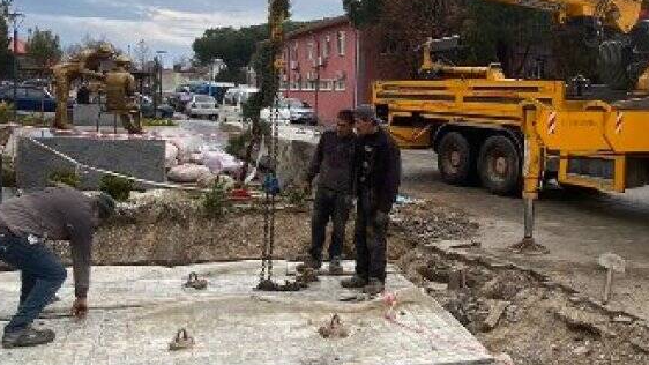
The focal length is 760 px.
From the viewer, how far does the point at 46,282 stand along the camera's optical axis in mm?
4921

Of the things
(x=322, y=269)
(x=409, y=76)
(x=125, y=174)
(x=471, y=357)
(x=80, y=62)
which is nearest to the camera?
(x=471, y=357)

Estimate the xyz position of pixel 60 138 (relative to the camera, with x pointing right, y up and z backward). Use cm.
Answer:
(-319, 56, -936)

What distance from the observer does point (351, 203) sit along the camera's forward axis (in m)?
6.75

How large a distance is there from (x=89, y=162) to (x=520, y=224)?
5226 millimetres

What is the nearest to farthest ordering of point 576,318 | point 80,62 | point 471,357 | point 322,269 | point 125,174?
point 471,357, point 576,318, point 322,269, point 125,174, point 80,62

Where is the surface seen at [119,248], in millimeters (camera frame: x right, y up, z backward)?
(-2080, -654, -7956)

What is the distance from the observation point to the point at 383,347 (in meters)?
4.87

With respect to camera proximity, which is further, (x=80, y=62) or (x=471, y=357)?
(x=80, y=62)

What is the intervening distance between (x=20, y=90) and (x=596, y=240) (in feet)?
77.0

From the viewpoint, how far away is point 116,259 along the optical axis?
7.63 metres

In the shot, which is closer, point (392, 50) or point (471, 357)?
point (471, 357)

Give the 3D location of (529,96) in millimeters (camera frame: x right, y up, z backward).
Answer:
(2758, 1164, -10019)

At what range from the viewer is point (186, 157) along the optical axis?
11.3 metres

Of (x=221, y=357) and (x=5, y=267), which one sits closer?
(x=221, y=357)

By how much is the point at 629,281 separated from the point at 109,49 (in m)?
8.35

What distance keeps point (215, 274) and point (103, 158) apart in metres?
3.52

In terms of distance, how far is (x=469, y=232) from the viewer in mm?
8270

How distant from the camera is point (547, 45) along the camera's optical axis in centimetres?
2492

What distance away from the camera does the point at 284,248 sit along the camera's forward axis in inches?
312

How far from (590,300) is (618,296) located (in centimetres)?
32

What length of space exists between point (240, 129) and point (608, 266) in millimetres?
9526

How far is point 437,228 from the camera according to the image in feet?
27.7
